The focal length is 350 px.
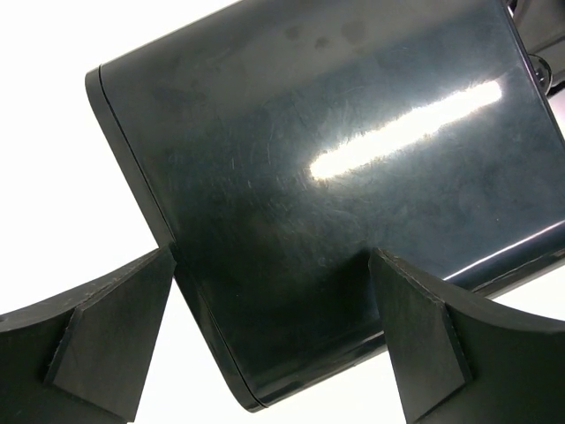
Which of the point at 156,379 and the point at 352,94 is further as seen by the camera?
the point at 156,379

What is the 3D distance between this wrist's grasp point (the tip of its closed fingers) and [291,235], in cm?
1.3

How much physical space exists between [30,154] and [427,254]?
365mm

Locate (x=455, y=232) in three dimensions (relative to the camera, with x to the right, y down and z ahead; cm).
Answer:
(7.8, 0.9, 15.7)

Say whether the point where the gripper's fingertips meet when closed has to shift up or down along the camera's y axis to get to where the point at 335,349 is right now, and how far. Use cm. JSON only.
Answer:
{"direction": "down", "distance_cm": 4.4}

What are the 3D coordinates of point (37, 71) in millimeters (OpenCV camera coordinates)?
(-239, -136, 329)

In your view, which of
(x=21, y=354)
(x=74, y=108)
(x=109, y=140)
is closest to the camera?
(x=21, y=354)

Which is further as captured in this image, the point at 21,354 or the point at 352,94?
the point at 352,94

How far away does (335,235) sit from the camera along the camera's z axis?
0.154 meters

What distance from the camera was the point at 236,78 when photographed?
0.150m

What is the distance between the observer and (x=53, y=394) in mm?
74

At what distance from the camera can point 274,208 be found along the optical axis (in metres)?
0.152

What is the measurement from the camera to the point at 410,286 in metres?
0.103

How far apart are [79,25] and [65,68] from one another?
0.142ft

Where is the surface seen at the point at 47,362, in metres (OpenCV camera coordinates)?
(-0.050, 0.032, 0.072)

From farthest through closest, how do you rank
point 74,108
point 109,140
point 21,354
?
point 74,108 → point 109,140 → point 21,354

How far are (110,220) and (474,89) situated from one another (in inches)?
12.49

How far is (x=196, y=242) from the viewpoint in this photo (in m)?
0.151

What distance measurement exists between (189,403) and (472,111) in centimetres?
34.9

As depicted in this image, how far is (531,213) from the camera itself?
0.159 m

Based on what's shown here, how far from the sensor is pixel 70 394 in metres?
0.080

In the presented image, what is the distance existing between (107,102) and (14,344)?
0.115 metres

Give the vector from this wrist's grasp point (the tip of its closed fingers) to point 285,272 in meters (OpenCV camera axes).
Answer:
(0.007, 0.008, 0.004)

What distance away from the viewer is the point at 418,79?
0.502ft

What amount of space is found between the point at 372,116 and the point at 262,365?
0.400 feet

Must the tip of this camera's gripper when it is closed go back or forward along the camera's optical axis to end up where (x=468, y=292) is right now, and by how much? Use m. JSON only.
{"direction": "back", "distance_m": 0.055}

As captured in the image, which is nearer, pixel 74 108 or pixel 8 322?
pixel 8 322
